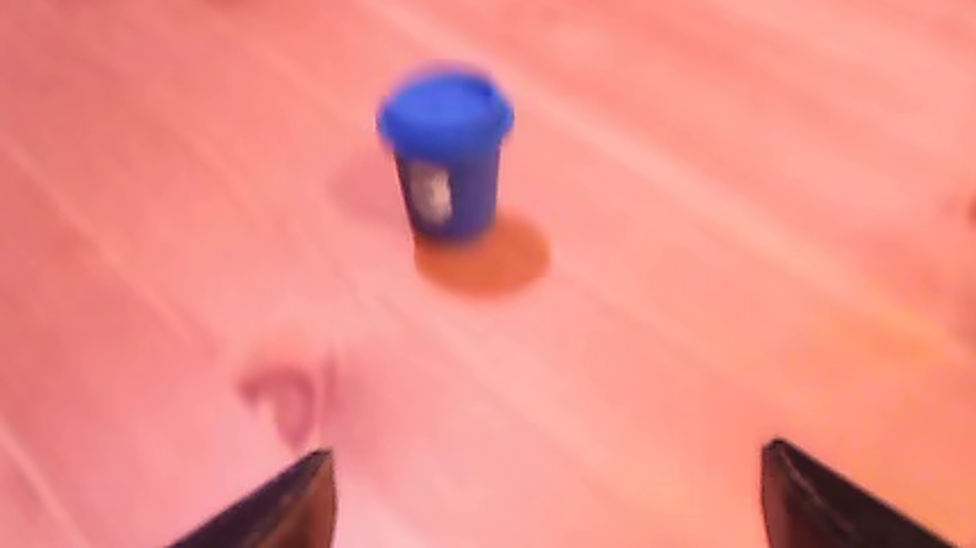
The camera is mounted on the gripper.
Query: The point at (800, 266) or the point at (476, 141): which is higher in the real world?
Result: It's the point at (476, 141).
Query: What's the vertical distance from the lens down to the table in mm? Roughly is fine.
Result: It's 192 millimeters up.
